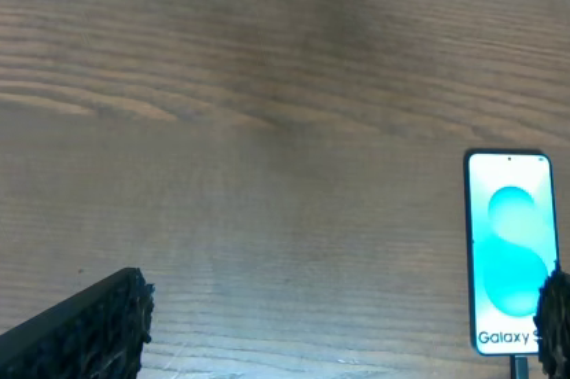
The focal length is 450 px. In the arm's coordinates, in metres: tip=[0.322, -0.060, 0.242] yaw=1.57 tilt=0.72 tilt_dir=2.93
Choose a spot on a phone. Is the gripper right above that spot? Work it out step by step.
Phone: pixel (507, 173)
Where the gripper would land: (287, 261)
Error right in the picture ≈ 0.176 m
Error up in the picture ≈ 0.071 m
Picture right, in the arm's axes = (cos(yaw), sin(yaw)) = (cos(1.57), sin(1.57)) = (0.001, 1.000)
Picture up, in the arm's axes = (-sin(yaw), cos(yaw)) = (-1.000, 0.001)
Move = error right × picture right + error up × picture up = 0.176 × (0.001, 1.000) + 0.071 × (-1.000, 0.001) = (-0.071, 0.176) m
Target = tip + move = (0.322, -0.060) + (-0.071, 0.176) = (0.251, 0.116) m
Length of the move = √((-0.071)² + 0.176²) = 0.190 m
Lined up (within 0.02 m)? 0.190 ≥ 0.02, so no
